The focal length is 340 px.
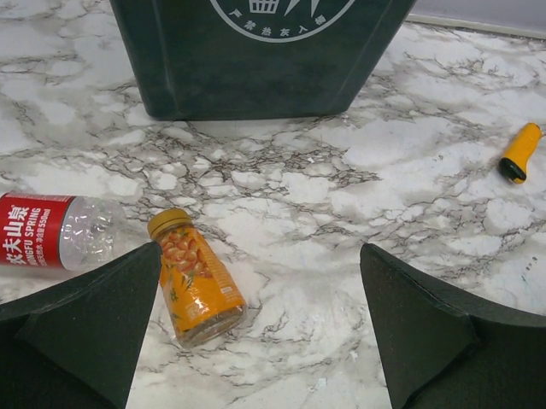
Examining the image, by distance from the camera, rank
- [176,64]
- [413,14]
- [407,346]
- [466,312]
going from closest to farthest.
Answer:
1. [466,312]
2. [407,346]
3. [176,64]
4. [413,14]

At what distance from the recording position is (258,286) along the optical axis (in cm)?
33.1

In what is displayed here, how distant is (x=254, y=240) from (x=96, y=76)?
0.290 m

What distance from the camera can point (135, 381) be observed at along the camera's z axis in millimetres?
278

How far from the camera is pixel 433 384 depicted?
0.264ft

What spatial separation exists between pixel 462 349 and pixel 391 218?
0.340 m

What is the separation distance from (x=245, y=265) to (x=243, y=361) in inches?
3.51

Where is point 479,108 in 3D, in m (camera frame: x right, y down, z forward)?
(0.318, -0.147, 0.510)

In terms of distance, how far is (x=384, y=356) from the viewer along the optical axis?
0.118 meters

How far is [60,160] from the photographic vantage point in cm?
35.8

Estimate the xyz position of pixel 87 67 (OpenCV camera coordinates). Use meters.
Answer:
(-0.235, -0.174, 0.424)

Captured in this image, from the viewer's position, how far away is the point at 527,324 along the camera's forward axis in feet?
0.197

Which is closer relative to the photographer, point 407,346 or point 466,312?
point 466,312

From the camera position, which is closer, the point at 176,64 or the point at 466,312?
the point at 466,312

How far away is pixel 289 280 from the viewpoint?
33.9 centimetres

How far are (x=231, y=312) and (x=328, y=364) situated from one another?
4.54 inches

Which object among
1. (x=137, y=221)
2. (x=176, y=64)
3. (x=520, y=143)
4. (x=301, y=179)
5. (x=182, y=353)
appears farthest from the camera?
(x=520, y=143)

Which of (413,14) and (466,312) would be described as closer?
(466,312)

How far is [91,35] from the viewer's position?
1.475 feet

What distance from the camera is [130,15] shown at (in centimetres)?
26.9

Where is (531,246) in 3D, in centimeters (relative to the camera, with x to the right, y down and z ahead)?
(32.0, 5.2, 40.7)

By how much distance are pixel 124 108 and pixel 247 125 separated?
14.9cm

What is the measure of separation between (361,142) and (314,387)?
0.970 feet
